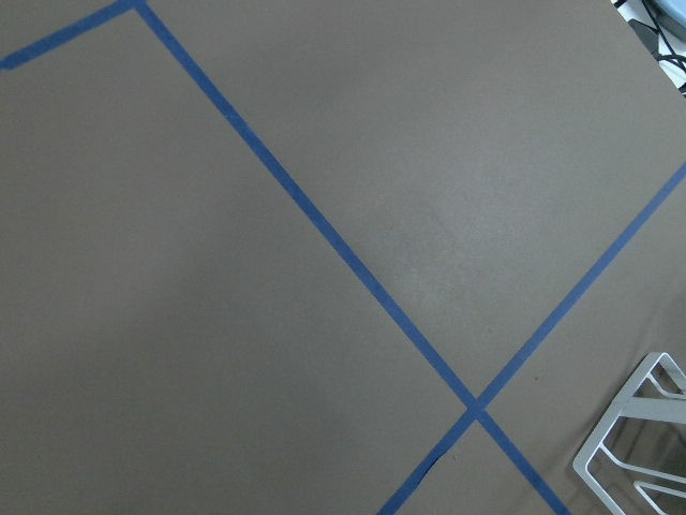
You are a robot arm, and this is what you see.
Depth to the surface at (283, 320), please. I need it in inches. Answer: ~13.6 inches
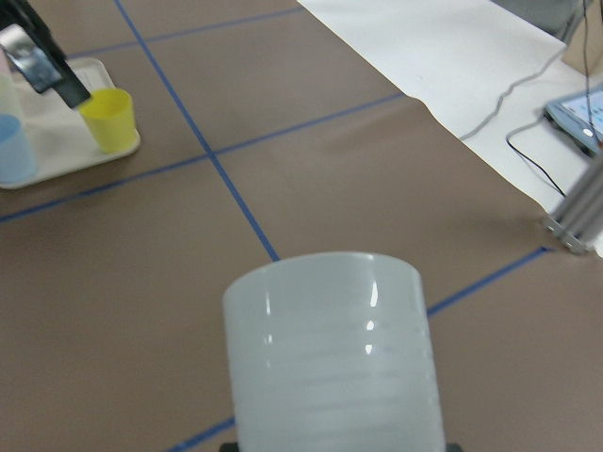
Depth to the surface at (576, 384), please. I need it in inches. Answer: ~19.5 inches
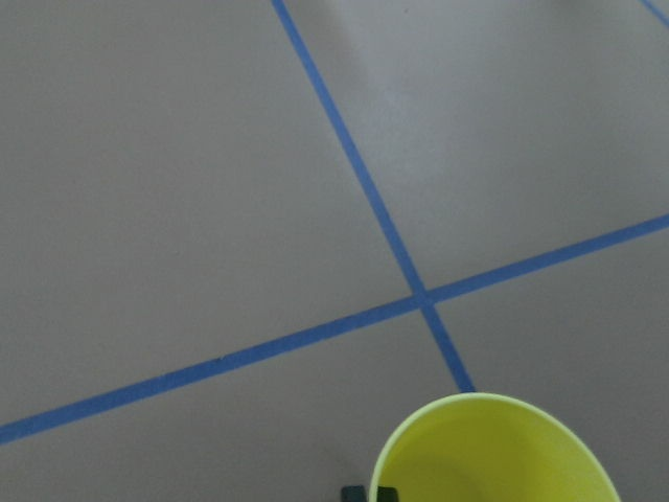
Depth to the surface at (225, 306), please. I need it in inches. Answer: ~11.8 inches
